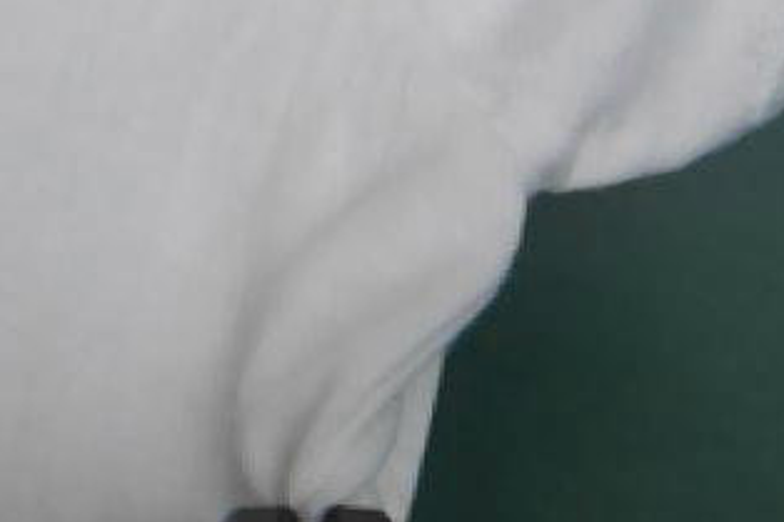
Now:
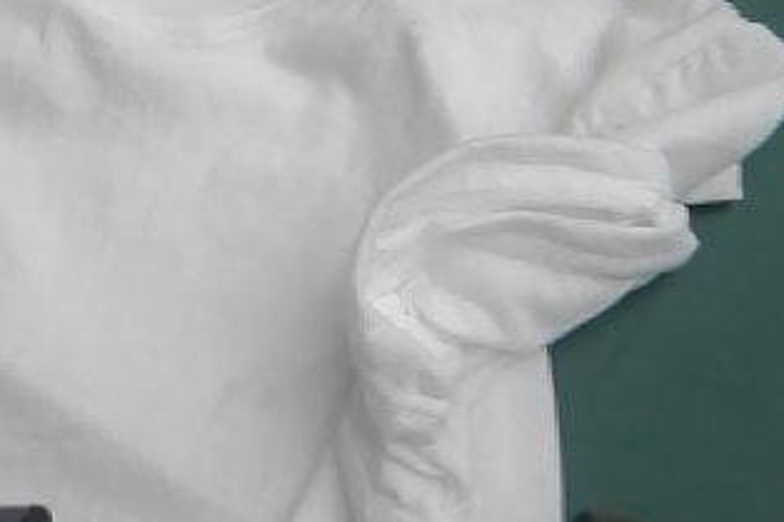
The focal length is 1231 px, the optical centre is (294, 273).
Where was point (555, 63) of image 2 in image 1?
out of view
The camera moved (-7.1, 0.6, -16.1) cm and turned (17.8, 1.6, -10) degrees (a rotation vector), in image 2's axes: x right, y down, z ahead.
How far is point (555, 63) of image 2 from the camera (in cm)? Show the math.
Same point in image 1: out of view, so can't triangulate
Depth ≈ 38.4 cm
